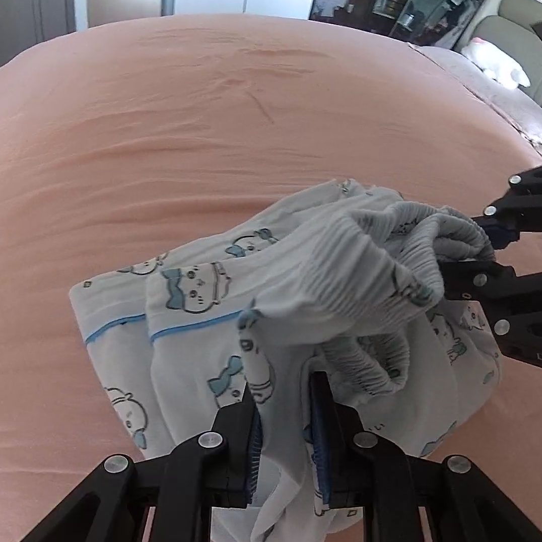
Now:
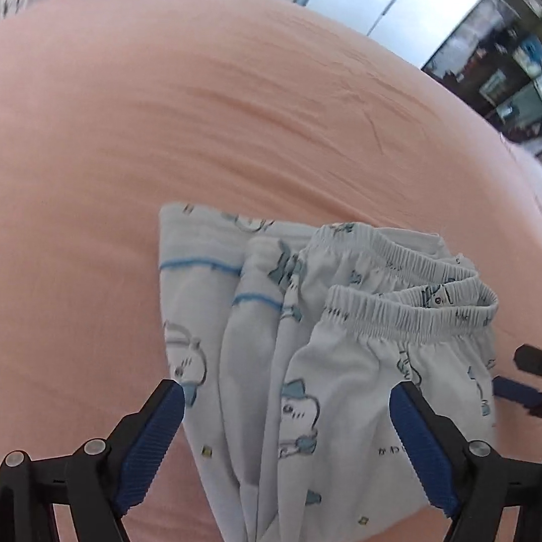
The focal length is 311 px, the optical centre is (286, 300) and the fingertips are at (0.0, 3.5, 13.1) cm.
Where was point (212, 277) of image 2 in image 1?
[124, 332]
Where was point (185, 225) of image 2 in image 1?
[90, 298]
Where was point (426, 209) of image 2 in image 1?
[331, 156]
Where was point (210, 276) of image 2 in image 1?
[122, 332]
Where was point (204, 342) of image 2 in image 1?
[135, 391]
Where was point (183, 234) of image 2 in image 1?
[91, 307]
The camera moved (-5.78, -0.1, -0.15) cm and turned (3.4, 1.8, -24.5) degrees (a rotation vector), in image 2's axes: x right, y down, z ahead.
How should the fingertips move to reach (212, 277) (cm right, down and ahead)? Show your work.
Match in image 1: (124, 332)
Lens distortion: too large to triangulate
Estimated depth ≈ 15.3 cm
Right of the camera = (x - centre x) × depth / focal length = (212 - 286) × 15.3 / 311 = -3.6 cm
Down from the camera = (y - centre y) × depth / focal length = (277 - 300) × 15.3 / 311 = -1.1 cm
Offset = (right, down, depth) - fingertips = (-3.6, -1.1, 15.3) - (0.0, 3.5, 13.1) = (-3.6, -4.6, 2.2) cm
Is that point where the fingertips would close? no
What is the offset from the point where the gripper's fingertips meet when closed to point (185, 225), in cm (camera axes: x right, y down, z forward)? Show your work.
Match in image 1: (90, 298)
Lens distortion: too large to triangulate
Estimated depth ≈ 16.2 cm
Right of the camera ≈ -5.6 cm
Down from the camera ≈ -4.1 cm
Offset = (right, down, depth) - fingertips = (-5.6, -4.1, 16.2) - (0.0, 3.5, 13.1) = (-5.6, -7.6, 3.1) cm
Is that point where the fingertips would close? no
